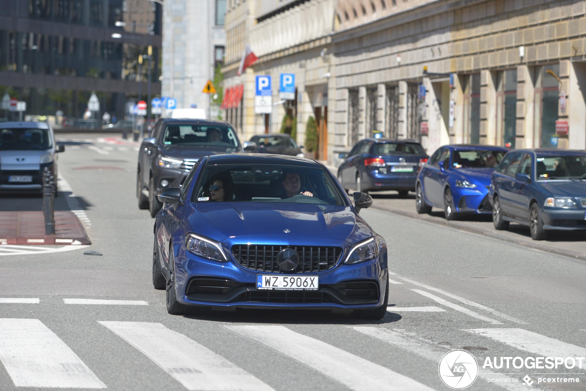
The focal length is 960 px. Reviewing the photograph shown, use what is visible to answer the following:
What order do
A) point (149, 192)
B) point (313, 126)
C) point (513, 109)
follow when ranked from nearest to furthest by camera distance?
point (149, 192)
point (513, 109)
point (313, 126)

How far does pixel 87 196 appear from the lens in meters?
23.7

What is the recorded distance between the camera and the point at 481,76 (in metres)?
29.4

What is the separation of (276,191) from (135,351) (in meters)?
2.65

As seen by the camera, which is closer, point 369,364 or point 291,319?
point 369,364

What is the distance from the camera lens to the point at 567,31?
80.1 feet

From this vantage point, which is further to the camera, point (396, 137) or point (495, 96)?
point (396, 137)

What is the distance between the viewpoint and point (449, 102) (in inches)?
1275

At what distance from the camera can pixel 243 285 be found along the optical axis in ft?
24.6

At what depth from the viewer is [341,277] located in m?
7.57

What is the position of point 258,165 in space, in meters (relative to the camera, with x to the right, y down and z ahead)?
(-0.33, -0.29, 9.07)

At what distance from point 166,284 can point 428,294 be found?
2871 millimetres

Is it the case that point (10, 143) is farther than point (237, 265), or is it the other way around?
point (10, 143)

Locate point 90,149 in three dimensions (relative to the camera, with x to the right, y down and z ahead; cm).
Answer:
(-1314, -301, 6206)

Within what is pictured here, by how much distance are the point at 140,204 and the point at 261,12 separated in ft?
142

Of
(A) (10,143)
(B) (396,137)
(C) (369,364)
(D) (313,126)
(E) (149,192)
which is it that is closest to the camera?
(C) (369,364)

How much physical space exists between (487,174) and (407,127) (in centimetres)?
1722

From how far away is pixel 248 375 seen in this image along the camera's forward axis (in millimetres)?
5996

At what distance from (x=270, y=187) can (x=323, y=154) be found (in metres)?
38.2

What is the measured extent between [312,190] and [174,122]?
1078 cm

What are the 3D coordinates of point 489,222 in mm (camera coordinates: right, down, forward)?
(3872, 531, 18828)

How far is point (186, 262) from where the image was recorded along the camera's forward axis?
7.68m

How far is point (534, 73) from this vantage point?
1053 inches
